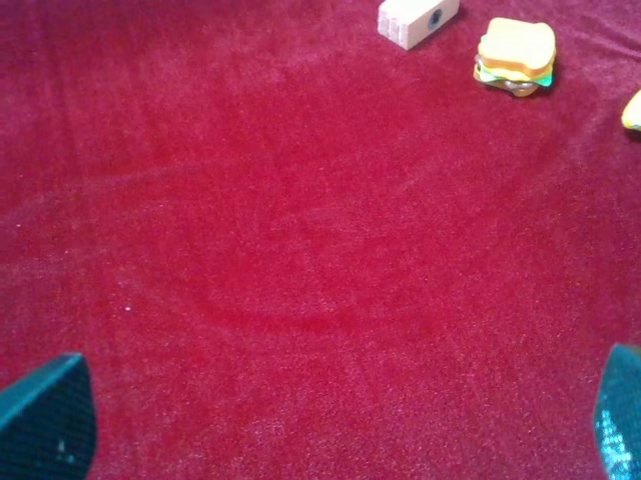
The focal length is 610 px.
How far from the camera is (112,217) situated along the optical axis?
1.419 feet

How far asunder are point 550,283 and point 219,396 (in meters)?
0.220

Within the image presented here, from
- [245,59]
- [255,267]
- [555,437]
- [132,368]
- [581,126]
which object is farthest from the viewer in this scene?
[245,59]

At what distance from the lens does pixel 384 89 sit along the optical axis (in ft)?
1.594

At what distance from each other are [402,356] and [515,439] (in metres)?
0.077

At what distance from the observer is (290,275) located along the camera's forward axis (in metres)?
0.405

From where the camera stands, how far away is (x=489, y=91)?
480 millimetres

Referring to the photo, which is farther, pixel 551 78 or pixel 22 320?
pixel 551 78

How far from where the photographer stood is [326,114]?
18.68 inches

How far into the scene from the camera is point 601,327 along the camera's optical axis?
1.242 ft

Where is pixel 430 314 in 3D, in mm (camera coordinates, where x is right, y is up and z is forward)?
(70, -50, 387)

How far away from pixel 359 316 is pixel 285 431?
0.084 m

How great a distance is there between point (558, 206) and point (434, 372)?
152mm

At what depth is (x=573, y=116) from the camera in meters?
0.464

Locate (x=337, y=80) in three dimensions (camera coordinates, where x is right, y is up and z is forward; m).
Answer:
(0.014, 0.126, 0.492)

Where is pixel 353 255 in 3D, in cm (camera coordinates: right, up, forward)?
(2.3, -1.3, 41.0)

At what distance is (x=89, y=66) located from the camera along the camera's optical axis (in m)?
0.509

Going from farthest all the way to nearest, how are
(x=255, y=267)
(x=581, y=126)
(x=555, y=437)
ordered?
(x=581, y=126)
(x=255, y=267)
(x=555, y=437)

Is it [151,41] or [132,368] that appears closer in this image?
[132,368]

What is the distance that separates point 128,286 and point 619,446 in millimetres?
349

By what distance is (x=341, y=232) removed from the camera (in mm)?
420

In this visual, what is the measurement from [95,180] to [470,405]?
0.302 m

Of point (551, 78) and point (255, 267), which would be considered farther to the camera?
point (551, 78)
